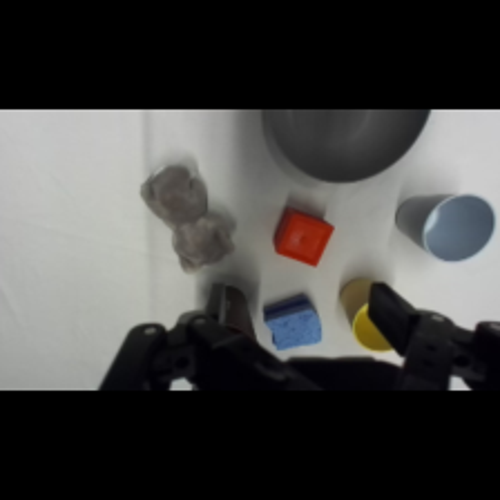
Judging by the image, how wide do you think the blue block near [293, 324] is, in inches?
2.6 inches

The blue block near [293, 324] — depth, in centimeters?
38.1 centimeters

